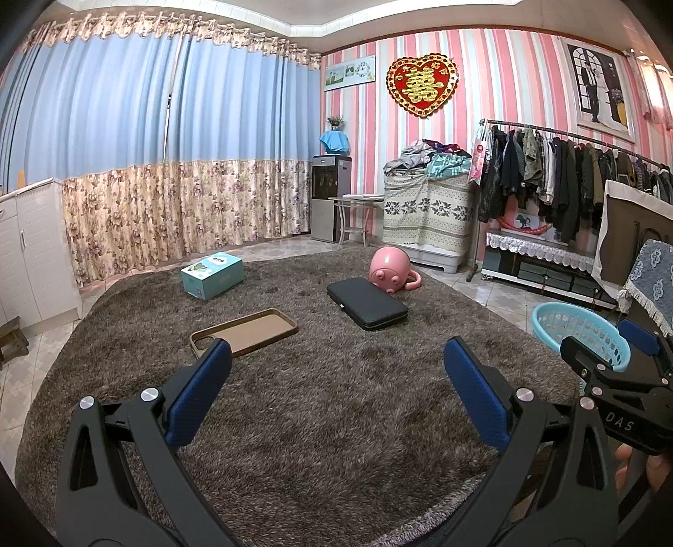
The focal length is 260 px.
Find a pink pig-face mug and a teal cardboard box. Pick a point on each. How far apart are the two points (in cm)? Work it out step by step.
Pink pig-face mug: pixel (390, 267), depth ≈ 46.7 cm
Teal cardboard box: pixel (213, 275), depth ≈ 42.6 cm
Offset in the image plane ≈ 31.8 cm
Depth offset = 46.7 - 42.6 = 4.1 cm
Total distance = √(offset in the image plane² + depth offset²) = √(31.8² + 4.1²) = 32.1 cm
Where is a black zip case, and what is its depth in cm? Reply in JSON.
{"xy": [367, 303], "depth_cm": 40.8}
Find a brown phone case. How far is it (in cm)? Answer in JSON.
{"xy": [246, 330], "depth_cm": 34.9}
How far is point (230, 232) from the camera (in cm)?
256.0
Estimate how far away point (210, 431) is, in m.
0.180
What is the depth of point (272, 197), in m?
2.816
